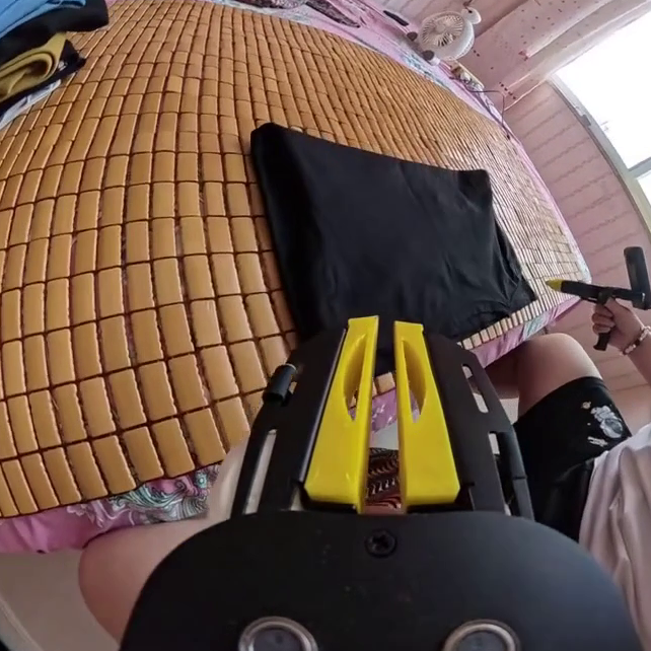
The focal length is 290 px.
The spot at pixel [216, 447] and the spot at pixel [319, 186] differ in depth, and the closer of them is the spot at pixel [216, 447].
Of the two, the spot at pixel [151, 240] and the spot at pixel [182, 461], the farther is the spot at pixel [151, 240].
The camera is separated from the spot at pixel [568, 363] by 43.3cm.
Along the camera's viewing axis, the spot at pixel [269, 248] is 27.9cm out.
The distance separating the spot at pixel [319, 186] and the spot at pixel [568, 363] is roughly 56.7cm.
